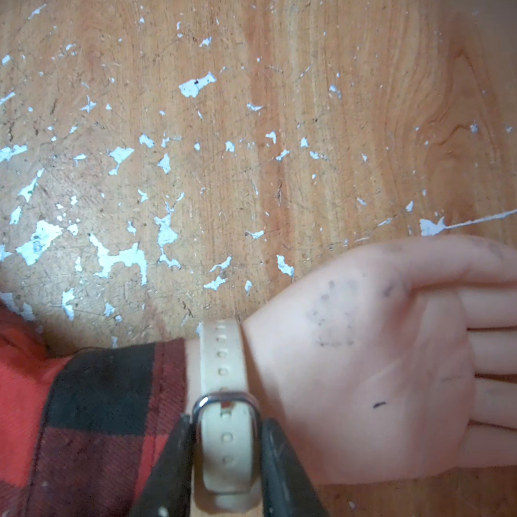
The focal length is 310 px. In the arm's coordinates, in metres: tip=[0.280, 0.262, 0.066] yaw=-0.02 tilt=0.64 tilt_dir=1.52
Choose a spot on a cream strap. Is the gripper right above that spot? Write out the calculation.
Cream strap: pixel (224, 410)
Going straight down, the gripper lands at: (228, 439)
Error right in the image ~ -0.001 m
Error up in the image ~ 0.011 m
Image right, in the arm's axes = (cos(yaw), sin(yaw)) = (cos(-0.02), sin(-0.02)) = (1.000, -0.020)
Image up, in the arm's axes = (-sin(yaw), cos(yaw)) = (0.020, 1.000)
Move = error right * image right + error up * image up = -0.001 * (1.000, -0.020) + 0.011 * (0.020, 1.000) = (-0.001, 0.011) m
Goal = tip + move = (0.280, 0.262) + (-0.001, 0.011) = (0.279, 0.273) m
Length of the move = sqrt((-0.001)**2 + 0.011**2) = 0.011 m
Lined up (within 0.02 m)? 0.011 < 0.02, so yes
